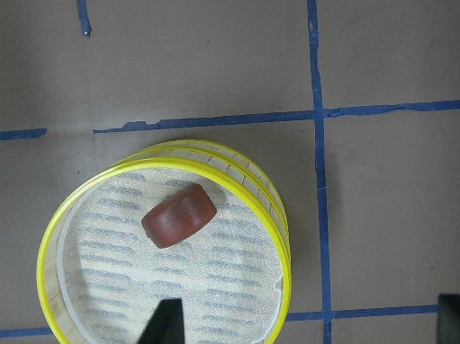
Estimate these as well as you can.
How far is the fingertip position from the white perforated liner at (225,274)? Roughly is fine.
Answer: 25cm.
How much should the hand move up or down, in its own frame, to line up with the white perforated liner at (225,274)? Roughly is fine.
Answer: 8cm down.
